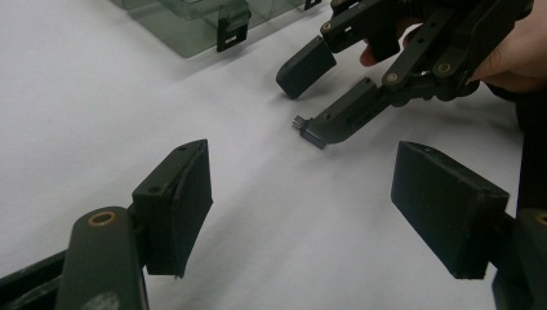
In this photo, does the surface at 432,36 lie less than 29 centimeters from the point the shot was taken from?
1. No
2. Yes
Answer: 2.
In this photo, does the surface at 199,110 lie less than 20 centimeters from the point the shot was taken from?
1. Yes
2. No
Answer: 1.
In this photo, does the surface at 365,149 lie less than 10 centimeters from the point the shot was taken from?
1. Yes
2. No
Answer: 2.
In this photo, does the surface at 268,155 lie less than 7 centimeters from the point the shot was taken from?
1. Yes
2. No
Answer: 2.
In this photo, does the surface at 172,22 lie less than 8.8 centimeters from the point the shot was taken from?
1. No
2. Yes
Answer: 1.
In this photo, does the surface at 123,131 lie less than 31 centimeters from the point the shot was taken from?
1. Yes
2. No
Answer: 1.
